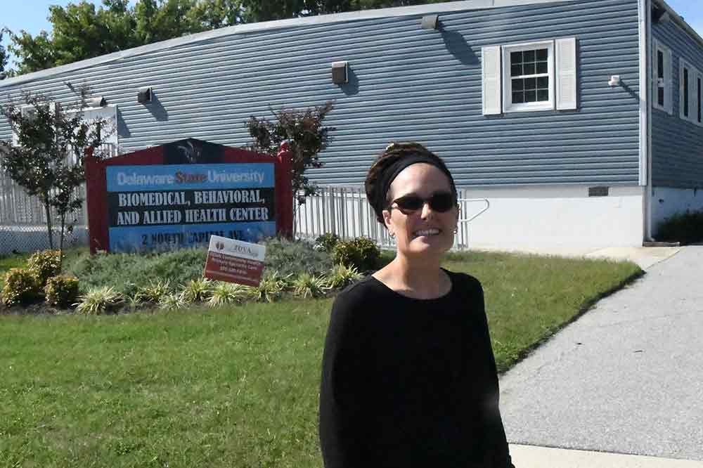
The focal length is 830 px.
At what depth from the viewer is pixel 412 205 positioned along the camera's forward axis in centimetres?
238

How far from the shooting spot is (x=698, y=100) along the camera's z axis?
68.7 ft

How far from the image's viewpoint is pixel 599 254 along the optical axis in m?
14.7

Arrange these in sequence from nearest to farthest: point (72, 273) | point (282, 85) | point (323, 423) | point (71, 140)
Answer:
point (323, 423) → point (72, 273) → point (71, 140) → point (282, 85)

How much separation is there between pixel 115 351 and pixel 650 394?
423cm

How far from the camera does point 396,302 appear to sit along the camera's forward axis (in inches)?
92.4

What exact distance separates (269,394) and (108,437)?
1160 millimetres

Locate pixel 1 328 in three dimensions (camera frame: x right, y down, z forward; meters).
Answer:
(-3.48, 0.94, 8.21)

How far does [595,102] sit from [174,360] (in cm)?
1250

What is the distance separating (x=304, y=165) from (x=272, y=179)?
2.36 m

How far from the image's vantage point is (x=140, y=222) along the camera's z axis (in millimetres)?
11195

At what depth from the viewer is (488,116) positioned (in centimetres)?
1764

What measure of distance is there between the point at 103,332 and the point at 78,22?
128 feet

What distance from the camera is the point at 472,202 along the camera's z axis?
17.9 meters

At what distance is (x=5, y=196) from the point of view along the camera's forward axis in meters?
16.3

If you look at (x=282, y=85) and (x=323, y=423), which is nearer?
(x=323, y=423)

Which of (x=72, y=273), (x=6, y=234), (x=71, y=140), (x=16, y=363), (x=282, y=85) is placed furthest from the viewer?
(x=282, y=85)

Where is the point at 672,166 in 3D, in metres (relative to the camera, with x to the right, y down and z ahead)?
(7.17, -1.51, 18.45)

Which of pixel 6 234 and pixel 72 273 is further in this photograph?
pixel 6 234

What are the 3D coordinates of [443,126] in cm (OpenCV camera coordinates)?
(203, -236, 1816)

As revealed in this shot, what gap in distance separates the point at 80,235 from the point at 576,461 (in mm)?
13671

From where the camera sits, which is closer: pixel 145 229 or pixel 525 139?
pixel 145 229

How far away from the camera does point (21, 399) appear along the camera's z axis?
5.50 meters
